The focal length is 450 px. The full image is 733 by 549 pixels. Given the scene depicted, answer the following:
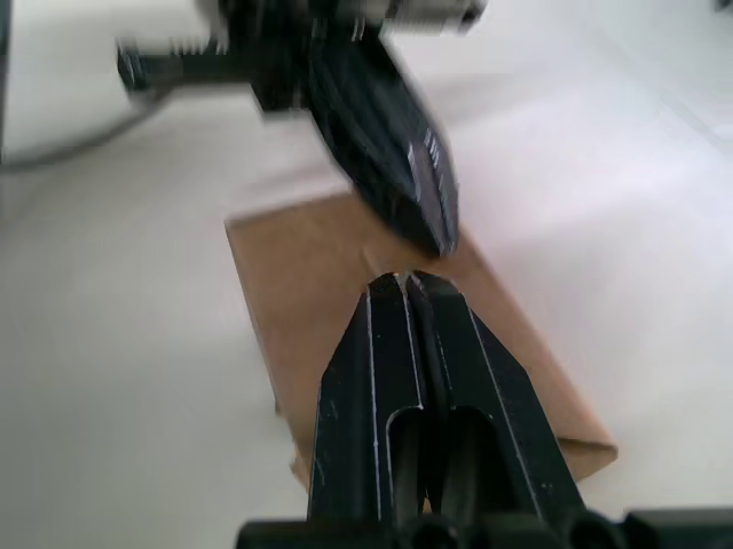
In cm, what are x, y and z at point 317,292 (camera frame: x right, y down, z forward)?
(-1.3, 0.5, 11.7)

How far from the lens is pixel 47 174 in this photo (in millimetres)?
212

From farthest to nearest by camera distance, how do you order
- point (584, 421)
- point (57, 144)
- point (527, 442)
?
1. point (57, 144)
2. point (584, 421)
3. point (527, 442)

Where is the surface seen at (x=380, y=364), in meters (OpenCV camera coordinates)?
(0.002, 0.013, 0.066)

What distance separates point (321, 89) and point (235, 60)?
27 millimetres

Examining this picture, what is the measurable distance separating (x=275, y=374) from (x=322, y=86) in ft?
0.262

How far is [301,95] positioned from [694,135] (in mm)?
230

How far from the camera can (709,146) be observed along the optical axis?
24.2 cm

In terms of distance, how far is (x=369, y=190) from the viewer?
0.127 metres

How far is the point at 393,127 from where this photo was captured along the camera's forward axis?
0.119 metres

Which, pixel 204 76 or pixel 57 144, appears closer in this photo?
pixel 204 76

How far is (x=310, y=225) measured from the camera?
0.127 m

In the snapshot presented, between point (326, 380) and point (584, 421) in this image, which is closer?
point (326, 380)

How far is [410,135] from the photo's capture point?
11.9 centimetres

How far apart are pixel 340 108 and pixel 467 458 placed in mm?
96

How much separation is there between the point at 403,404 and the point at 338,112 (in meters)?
0.089

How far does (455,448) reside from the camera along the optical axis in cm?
6.3

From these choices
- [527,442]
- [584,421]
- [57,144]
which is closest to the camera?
[527,442]

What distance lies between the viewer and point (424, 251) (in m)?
0.124

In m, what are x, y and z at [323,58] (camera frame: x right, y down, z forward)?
(-0.013, -0.061, 0.127)

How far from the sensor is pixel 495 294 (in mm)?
117

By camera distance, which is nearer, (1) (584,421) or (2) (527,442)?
(2) (527,442)
